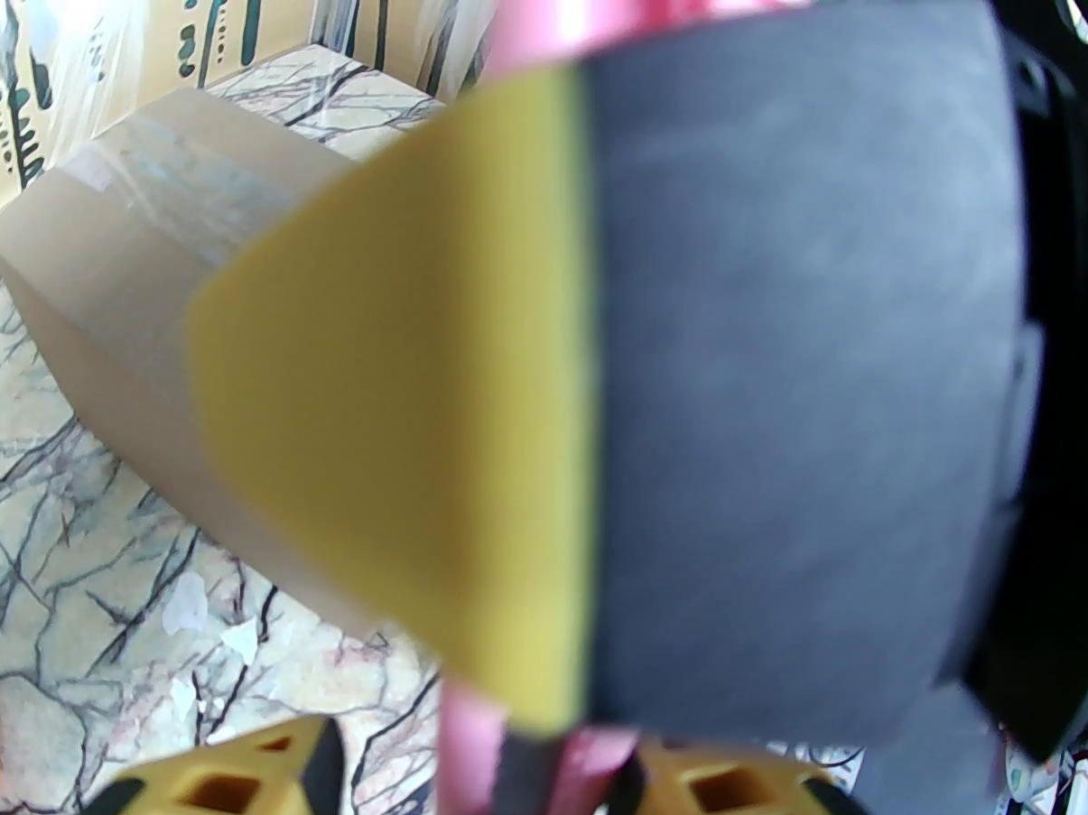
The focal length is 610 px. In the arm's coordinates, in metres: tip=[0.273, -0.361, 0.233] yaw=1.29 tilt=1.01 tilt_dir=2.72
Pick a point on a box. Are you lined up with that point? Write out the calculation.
Box: pixel (105, 252)
Spot straight below the gripper: (443, 721)
Offset right in the image ≈ -0.117 m
Offset up in the image ≈ 0.147 m
Image right, in the arm's axes = (cos(yaw), sin(yaw)) = (cos(1.29), sin(1.29)) = (0.277, 0.961)
Image up, in the arm's axes = (-sin(yaw), cos(yaw)) = (-0.961, 0.277)
Move = offset right · image right + offset up · image up = -0.117 · (0.277, 0.961) + 0.147 · (-0.961, 0.277) = (-0.174, -0.072) m
New position = tip + move = (0.273, -0.361) + (-0.174, -0.072) = (0.099, -0.433) m
Length of the move = √((-0.174)² + (-0.072)²) = 0.188 m
Lined up (within 0.02 m)? 0.188 ≥ 0.02, so no
